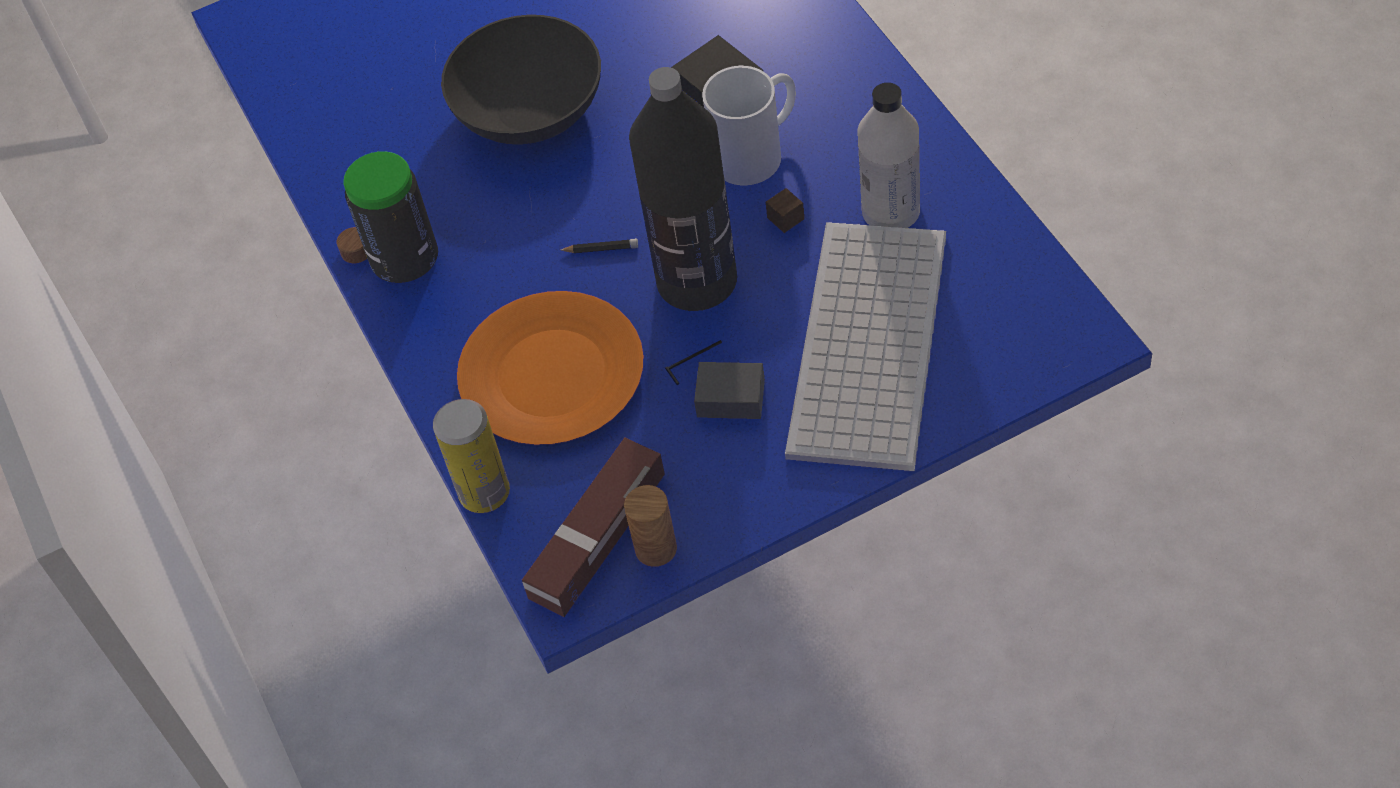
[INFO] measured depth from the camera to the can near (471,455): 2.0 m
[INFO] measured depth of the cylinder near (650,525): 2.0 m
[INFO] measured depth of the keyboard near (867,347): 2.1 m
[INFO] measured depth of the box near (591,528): 2.0 m
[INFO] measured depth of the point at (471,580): 3.0 m
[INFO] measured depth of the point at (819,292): 2.2 m
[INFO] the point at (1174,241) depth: 3.2 m
